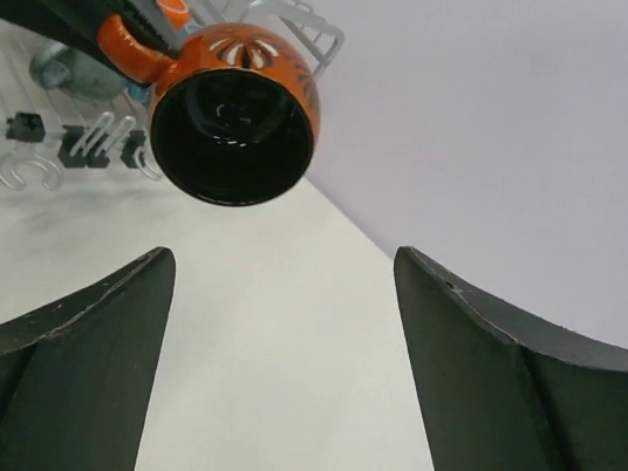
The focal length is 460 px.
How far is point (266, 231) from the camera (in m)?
0.60
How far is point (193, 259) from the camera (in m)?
0.49
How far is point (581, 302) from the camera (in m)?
0.63
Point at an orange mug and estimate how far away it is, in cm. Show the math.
Position in the image: (233, 104)
Opposite edges: (201, 198), (212, 26)
Apparent size = √((212 - 201)² + (198 - 26)²) = 172 px
True size ≈ 7.8 cm
Distance = focal length × true size / apparent size = 460 × 7.8 / 172 = 20.9 cm
